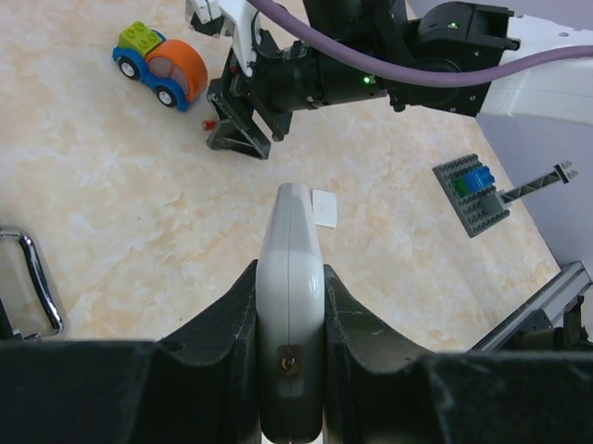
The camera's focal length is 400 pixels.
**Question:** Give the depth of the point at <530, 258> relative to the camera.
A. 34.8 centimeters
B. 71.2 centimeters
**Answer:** B. 71.2 centimeters

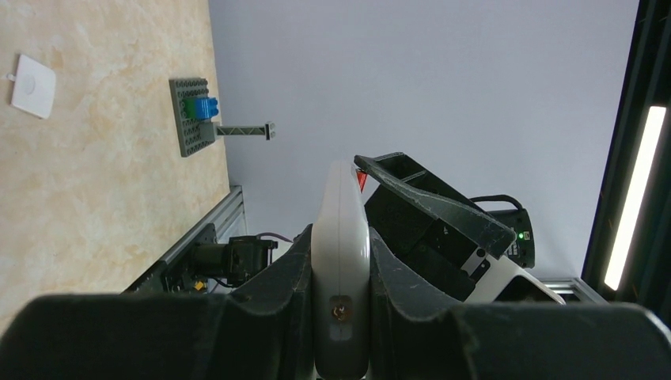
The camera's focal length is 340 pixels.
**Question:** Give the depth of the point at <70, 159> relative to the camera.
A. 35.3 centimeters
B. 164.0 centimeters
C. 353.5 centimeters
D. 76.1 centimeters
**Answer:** A. 35.3 centimeters

